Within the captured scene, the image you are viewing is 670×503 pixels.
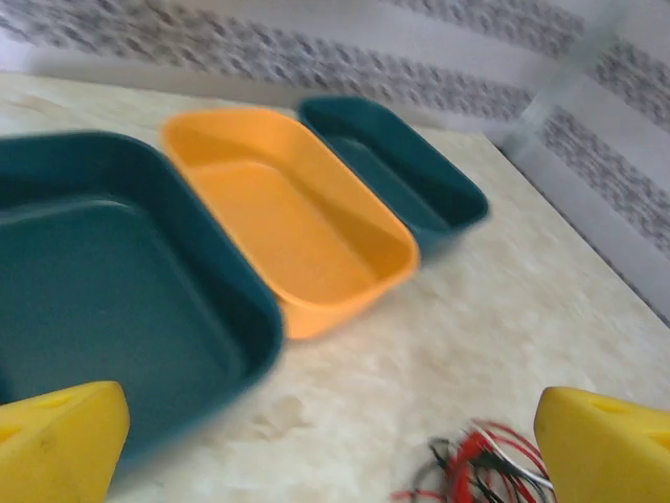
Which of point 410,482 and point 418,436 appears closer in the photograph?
point 410,482

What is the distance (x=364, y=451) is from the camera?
0.979 feet

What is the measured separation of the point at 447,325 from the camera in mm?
417

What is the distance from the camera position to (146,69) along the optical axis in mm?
485

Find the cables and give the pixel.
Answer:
[484,469]

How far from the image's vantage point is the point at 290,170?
46.9cm

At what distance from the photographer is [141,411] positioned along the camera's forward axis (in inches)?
10.23

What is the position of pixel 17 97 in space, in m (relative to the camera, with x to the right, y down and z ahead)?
(-0.314, -0.158, 0.411)

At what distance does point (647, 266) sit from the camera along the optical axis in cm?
66.7

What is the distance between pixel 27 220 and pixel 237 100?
1.063ft

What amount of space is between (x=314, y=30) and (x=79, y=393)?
0.550 m

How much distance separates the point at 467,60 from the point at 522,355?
0.481m

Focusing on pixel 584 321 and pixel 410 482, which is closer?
pixel 410 482

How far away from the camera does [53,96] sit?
43.2 cm

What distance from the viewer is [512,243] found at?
0.576 m

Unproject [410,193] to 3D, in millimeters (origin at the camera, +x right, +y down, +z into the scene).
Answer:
(111, -82, 553)

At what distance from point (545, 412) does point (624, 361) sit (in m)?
0.509

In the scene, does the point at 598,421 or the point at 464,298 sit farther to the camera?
the point at 464,298
